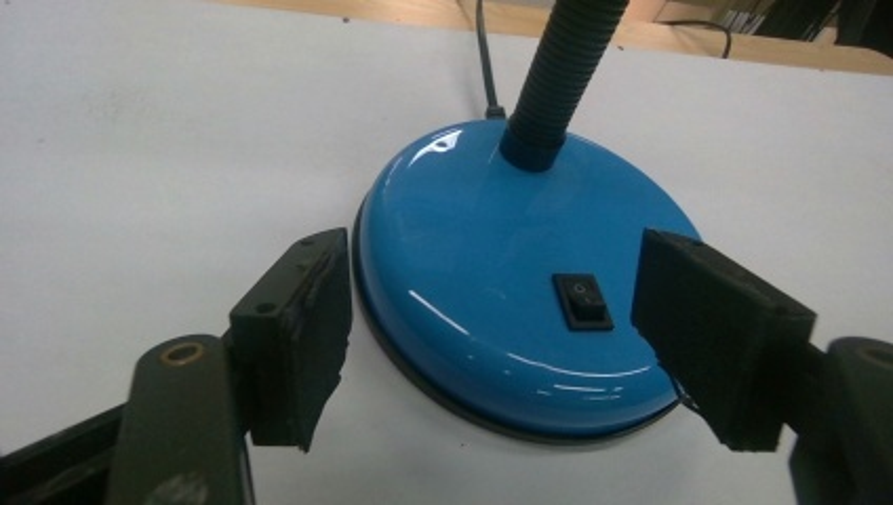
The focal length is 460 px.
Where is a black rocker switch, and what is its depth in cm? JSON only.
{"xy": [582, 301], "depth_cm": 14.4}
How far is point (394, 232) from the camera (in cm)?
15.4
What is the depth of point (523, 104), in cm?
17.4
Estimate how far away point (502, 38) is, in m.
0.314
